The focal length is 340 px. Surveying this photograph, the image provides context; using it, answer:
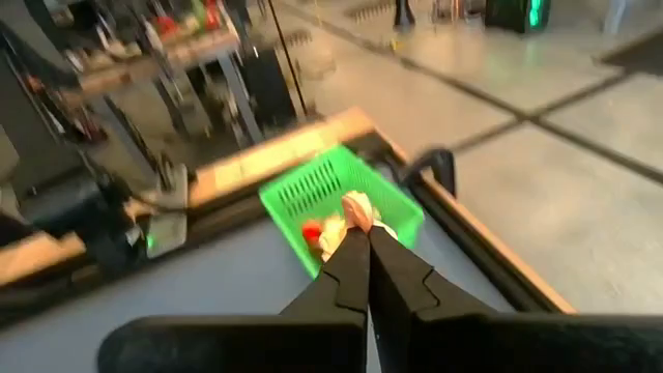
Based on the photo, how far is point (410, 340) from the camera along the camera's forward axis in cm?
6.2

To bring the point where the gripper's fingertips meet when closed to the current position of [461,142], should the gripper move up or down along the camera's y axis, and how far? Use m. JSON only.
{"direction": "up", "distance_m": 0.263}

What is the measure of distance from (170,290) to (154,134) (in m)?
2.362

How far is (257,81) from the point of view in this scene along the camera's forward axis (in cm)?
210.2

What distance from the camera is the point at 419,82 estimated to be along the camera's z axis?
98.04 inches

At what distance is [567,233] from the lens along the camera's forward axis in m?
1.226

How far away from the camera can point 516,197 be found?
4.654 ft

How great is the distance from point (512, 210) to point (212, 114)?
1.795 m

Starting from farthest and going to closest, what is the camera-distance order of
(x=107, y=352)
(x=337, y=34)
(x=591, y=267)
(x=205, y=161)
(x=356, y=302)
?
(x=337, y=34) > (x=205, y=161) > (x=591, y=267) > (x=356, y=302) > (x=107, y=352)

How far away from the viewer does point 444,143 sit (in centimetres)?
183.1

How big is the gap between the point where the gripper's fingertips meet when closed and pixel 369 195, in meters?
0.273

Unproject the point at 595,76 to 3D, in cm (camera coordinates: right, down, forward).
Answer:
(156.6, -66.5, 197.7)

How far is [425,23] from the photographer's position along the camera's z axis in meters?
3.487

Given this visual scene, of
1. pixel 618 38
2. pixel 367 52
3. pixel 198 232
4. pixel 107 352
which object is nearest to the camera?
pixel 107 352

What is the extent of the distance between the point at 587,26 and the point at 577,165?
175.0 centimetres

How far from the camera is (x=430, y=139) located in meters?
1.890

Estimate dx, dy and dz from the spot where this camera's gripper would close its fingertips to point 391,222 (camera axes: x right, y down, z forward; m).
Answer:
(0.052, 0.018, 0.250)

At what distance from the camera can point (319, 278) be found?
0.070 m

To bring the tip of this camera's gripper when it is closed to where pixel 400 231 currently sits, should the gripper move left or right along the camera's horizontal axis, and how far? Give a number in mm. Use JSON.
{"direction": "right", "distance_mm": 50}

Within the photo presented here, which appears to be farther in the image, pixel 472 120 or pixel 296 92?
pixel 296 92

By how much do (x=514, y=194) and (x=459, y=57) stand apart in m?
1.635

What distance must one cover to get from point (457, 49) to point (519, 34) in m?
0.497

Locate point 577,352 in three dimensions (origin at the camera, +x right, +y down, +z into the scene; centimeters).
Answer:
(2.6, 1.7, 3.5)

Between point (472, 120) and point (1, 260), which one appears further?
point (472, 120)

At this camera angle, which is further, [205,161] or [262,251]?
[205,161]

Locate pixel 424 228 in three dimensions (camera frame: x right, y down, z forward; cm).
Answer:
(10.1, 4.5, 37.0)

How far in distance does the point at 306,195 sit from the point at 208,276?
15.1cm
